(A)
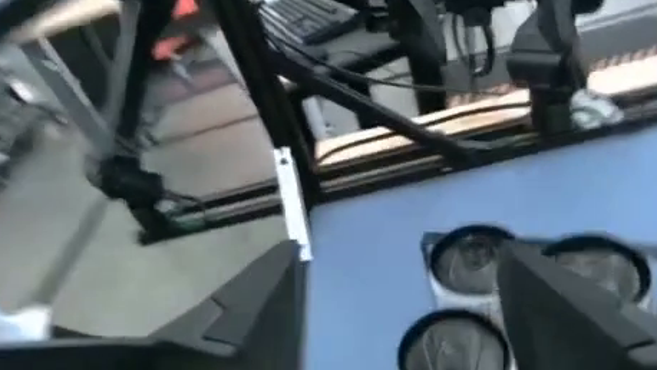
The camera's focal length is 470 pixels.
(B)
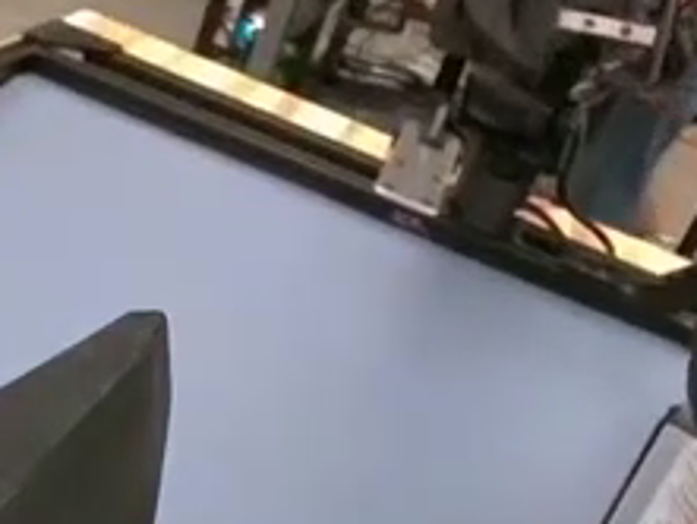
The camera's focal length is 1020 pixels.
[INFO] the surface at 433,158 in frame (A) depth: 67 centimeters
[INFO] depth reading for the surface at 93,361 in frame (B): 9 centimeters
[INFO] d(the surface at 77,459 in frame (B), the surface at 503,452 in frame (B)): 50 centimeters
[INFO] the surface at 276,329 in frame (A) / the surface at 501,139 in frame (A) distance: 63 centimeters
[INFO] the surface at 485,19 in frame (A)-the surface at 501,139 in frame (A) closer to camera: The surface at 485,19 in frame (A)
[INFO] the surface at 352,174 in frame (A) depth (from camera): 69 centimeters
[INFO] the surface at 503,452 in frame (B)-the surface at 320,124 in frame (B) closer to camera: The surface at 503,452 in frame (B)
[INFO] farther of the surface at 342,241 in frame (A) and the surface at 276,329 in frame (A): The surface at 342,241 in frame (A)
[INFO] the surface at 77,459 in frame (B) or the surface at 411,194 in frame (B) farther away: The surface at 411,194 in frame (B)
